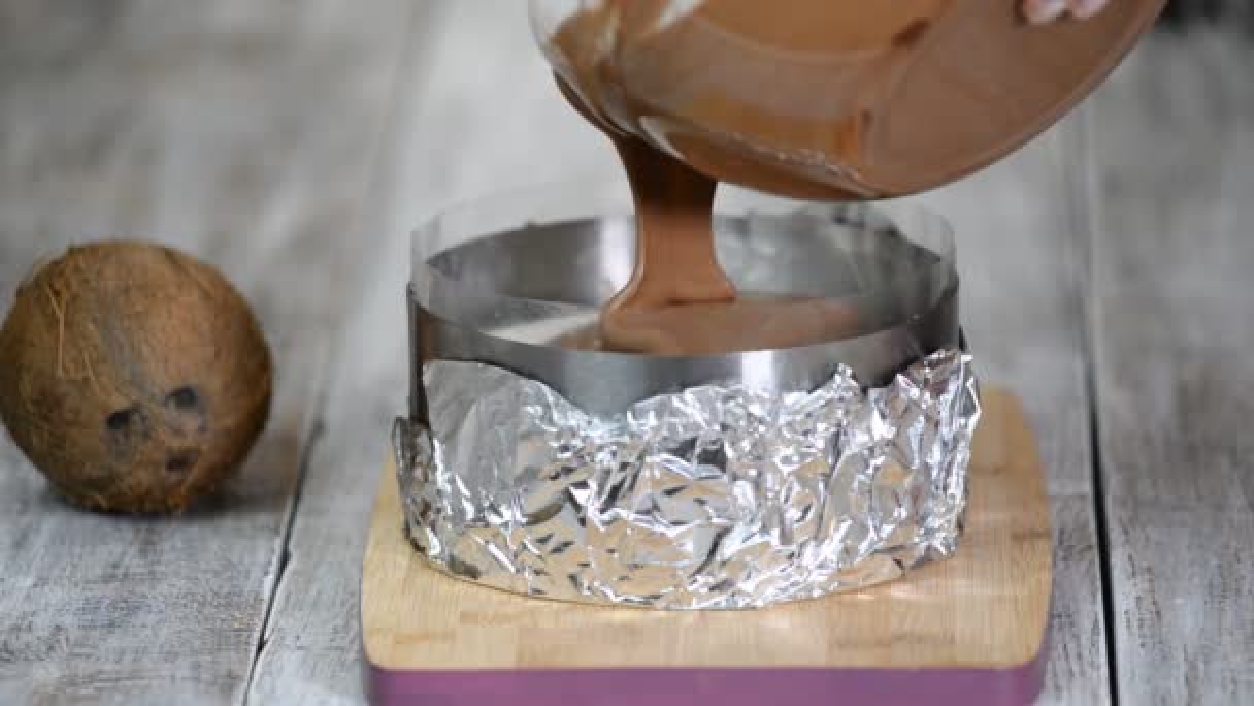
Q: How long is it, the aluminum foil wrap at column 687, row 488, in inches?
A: 7.3 in.
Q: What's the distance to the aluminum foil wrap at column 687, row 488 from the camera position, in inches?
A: 40.7 in.
